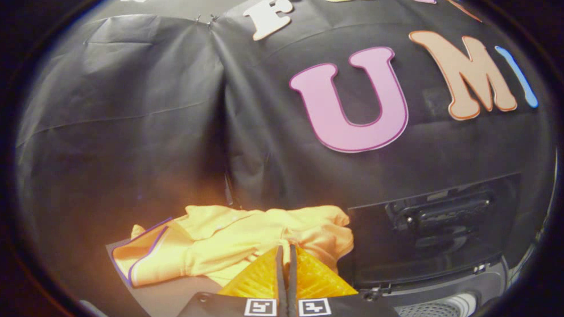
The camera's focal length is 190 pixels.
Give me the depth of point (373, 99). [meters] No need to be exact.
Estimated at 0.39 m.
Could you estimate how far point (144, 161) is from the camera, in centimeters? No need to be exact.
It's 39 cm away.
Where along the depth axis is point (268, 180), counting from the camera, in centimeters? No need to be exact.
I'd estimate 55 cm.
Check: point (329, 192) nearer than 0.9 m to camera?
yes
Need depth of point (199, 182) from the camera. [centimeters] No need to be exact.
Point (199, 182) sits about 49 cm away.
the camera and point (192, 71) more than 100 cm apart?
no
